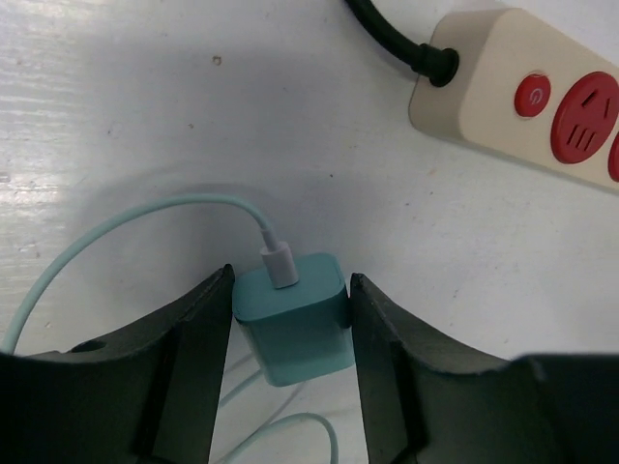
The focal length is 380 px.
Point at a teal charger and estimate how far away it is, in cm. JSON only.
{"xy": [295, 326], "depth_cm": 13.6}
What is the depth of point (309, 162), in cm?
14.9
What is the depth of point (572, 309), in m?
0.270
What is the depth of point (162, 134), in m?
0.125
